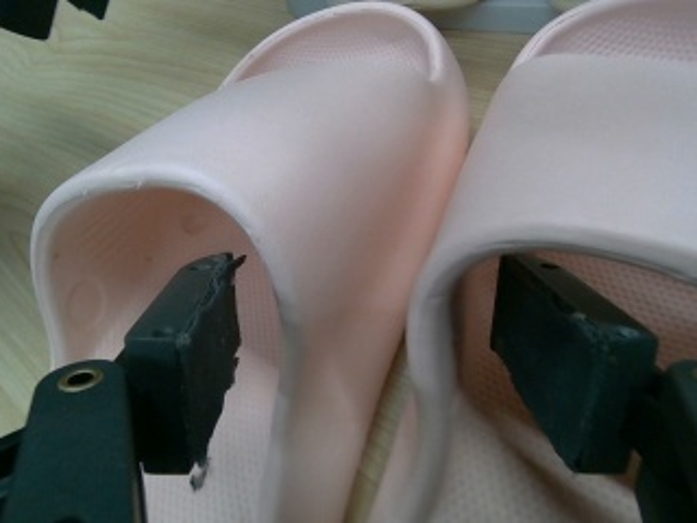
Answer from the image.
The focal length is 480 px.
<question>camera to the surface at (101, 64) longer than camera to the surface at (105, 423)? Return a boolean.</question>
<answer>true</answer>
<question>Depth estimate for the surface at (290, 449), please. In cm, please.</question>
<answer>9.5</answer>
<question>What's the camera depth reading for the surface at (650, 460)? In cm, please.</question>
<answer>6.7</answer>
